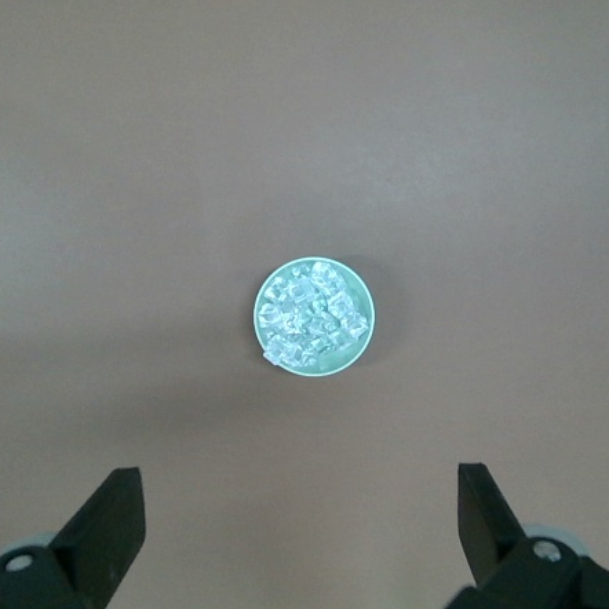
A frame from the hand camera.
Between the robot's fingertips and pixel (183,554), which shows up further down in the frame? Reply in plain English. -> Pixel (183,554) is further down in the frame.
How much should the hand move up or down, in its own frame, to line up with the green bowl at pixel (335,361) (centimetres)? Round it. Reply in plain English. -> It's 8 centimeters down.
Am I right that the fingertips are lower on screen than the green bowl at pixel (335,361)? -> Yes.
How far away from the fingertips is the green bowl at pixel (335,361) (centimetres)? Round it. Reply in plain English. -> I estimate 45 centimeters.
